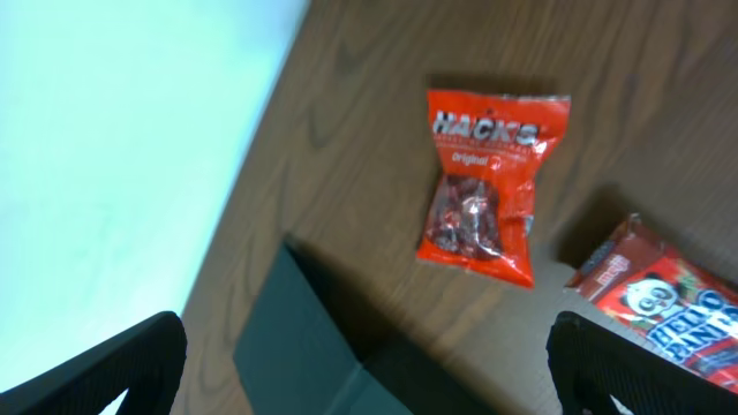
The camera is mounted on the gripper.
Given the gripper's current pointing direction, how far ahead of the fingertips is the Hello Panda box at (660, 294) (centimeters)? Just the number. 13
Relative to the gripper, how far over to the left or right is the Hello Panda box (centimeters)? Just the number. Use signs: + is right. +19
